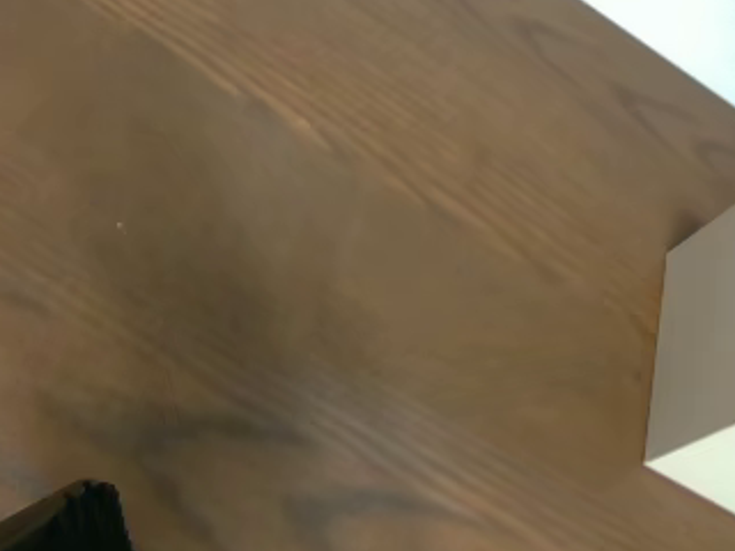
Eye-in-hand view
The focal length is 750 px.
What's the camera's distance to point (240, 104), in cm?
47.4 centimeters
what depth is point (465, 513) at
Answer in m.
0.401 meters
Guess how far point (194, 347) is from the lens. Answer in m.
0.388 meters
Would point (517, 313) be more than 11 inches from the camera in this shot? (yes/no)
Yes
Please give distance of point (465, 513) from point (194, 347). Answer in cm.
16.6 centimeters
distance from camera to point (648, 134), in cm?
63.8 centimeters
